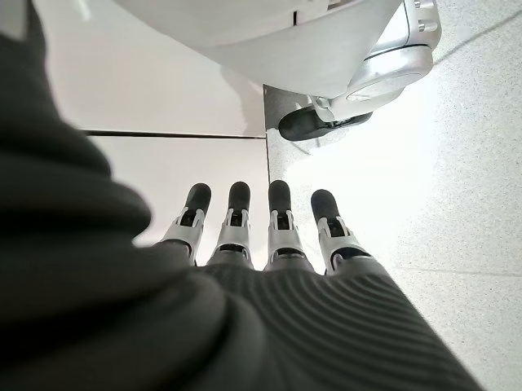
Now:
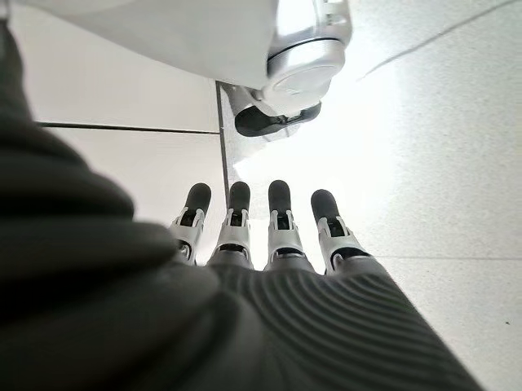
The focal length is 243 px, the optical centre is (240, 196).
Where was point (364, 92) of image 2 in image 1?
[422, 93]
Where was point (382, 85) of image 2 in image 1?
[443, 85]
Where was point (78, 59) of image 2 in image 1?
[149, 70]
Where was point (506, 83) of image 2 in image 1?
out of view
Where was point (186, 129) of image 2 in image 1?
[236, 135]
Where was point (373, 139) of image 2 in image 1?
[431, 144]
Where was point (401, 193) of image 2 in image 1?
[463, 203]
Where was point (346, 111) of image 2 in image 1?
[400, 113]
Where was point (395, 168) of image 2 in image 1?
[457, 175]
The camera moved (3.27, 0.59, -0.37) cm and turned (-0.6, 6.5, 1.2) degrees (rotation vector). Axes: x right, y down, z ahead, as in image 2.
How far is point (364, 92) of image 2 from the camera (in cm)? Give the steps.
In image 1: (422, 93)
Lens distortion: small
Without the rotation = (422, 93) rotated by (0.6, -6.5, -1.2) degrees = (381, 94)
Shift in x = 381 - 364 = 17 px
Pixels from centre = 381 - 240 = 141 px
Depth = (focal length * move right - pixels from centre * move ahead) / shift = (243 * 3.27 - 141 * (-0.37)) / 17 = (794.61 - (-52.17)) / 17 = 846.78 / 17 = 49.8 cm
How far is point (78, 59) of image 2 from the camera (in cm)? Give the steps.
In image 1: (149, 70)
Lens distortion: small
Without the rotation = (149, 70) rotated by (0.6, -6.5, -1.2) degrees = (113, 62)
Shift in x = 113 - 78 = 35 px
Pixels from centre = 113 - 240 = -127 px
Depth = (focal length * move right - pixels from centre * move ahead) / shift = (243 * 3.27 - (-127) * (-0.37)) / 35 = (794.61 - 46.99) / 35 = 747.62 / 35 = 21.4 cm
